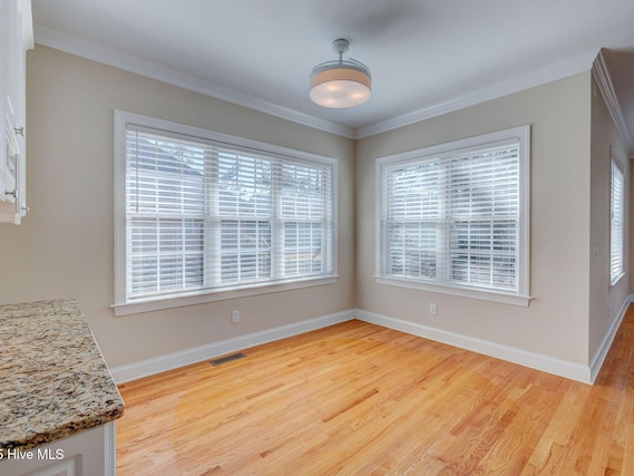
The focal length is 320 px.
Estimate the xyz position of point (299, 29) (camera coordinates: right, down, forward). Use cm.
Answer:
(-13, -151, 234)

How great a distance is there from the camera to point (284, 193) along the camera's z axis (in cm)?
390

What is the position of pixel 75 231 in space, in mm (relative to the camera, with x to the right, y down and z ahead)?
(-1889, -52, 2531)

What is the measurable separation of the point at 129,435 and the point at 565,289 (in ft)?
11.7

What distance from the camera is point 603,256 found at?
3.22 metres

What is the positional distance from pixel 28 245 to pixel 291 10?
8.14ft

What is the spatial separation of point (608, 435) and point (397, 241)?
8.63 feet

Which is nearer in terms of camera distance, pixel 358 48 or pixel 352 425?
pixel 352 425

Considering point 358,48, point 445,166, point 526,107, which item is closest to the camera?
point 358,48

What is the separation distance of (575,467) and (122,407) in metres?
2.30

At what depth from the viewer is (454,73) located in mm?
2985

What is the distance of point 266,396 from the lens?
8.31 feet

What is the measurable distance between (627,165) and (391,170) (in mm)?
4310

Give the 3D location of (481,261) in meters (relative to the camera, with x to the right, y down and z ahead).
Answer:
(1.76, 0.25, 3.42)

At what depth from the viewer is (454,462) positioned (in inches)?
71.8

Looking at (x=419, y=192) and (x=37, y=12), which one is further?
(x=419, y=192)

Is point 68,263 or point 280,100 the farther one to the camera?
point 280,100

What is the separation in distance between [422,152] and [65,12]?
3.46 metres

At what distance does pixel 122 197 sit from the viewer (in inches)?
107

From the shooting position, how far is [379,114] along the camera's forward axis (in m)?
4.02

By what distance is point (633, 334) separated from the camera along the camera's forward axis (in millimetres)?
3988

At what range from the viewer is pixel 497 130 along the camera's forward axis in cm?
325

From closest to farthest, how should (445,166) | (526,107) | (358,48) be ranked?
(358,48) → (526,107) → (445,166)
